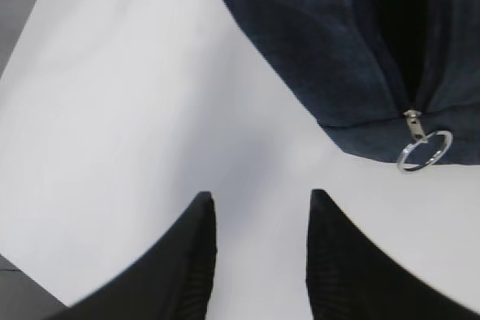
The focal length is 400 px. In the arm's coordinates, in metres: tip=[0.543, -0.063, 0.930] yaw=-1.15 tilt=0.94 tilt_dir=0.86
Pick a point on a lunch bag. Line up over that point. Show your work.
Lunch bag: at (423, 82)
Where the gripper would land: (383, 258)
Offset right in the image ≈ 0.051 m
Offset up in the image ≈ 0.050 m
Image right, in the arm's axes = (cos(yaw), sin(yaw)) = (cos(-1.15), sin(-1.15)) = (0.408, -0.913)
Image up, in the arm's axes = (-sin(yaw), cos(yaw)) = (0.913, 0.408)
Move = offset right × image right + offset up × image up = 0.051 × (0.408, -0.913) + 0.050 × (0.913, 0.408) = (0.066, -0.026) m
New position = tip + move = (0.543, -0.063) + (0.066, -0.026) = (0.609, -0.089) m
Length of the move = √(0.066² + (-0.026)²) = 0.071 m
Lined up to begin with (within 0.02 m)? 0.071 ≥ 0.02, so no
